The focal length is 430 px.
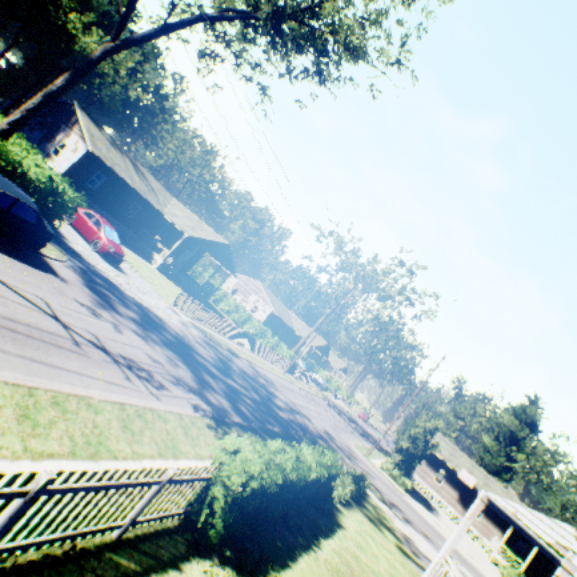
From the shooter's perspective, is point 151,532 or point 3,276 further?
point 3,276

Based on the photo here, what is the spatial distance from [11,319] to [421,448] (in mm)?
36273

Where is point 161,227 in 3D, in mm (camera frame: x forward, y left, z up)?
(46743, 13288, 6719)

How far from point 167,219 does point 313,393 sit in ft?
88.4

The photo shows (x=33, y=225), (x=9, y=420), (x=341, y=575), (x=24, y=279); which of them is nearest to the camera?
(x=9, y=420)

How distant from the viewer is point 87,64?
19.3 meters

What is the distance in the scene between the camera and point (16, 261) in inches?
585

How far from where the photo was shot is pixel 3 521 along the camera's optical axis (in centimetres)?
504

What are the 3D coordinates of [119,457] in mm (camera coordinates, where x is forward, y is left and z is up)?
(9060, 3293, -3314)

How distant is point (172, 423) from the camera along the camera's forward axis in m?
12.6

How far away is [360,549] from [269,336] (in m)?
39.2

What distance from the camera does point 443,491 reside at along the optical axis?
48.7 m

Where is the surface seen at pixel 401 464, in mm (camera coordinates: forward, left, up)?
(43322, -11612, -17593)

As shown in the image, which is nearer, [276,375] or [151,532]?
[151,532]

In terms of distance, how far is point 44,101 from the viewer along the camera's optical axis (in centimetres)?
1919

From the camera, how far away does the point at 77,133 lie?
123 feet

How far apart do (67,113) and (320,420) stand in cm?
3510

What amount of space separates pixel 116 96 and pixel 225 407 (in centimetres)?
6986

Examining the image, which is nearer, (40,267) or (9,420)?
(9,420)

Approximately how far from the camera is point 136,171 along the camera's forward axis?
43634 mm

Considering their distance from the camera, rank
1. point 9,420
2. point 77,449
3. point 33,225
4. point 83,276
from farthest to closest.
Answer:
point 83,276
point 33,225
point 77,449
point 9,420

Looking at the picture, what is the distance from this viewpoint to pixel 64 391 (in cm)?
973

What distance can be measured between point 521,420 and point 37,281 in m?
63.3
